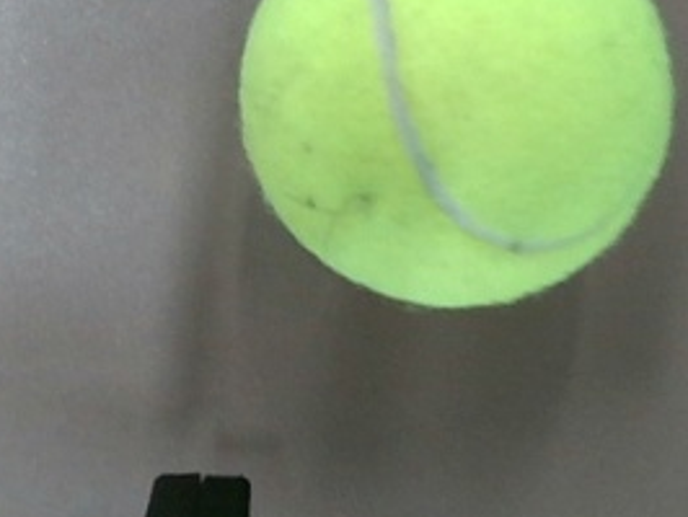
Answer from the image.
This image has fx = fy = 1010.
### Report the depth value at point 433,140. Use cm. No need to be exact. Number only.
11

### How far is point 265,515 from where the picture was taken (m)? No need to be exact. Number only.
0.18

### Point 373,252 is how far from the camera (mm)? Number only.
121

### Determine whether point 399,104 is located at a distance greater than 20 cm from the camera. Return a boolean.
false

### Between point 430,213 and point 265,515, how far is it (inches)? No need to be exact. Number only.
3

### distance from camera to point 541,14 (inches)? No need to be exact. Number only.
4

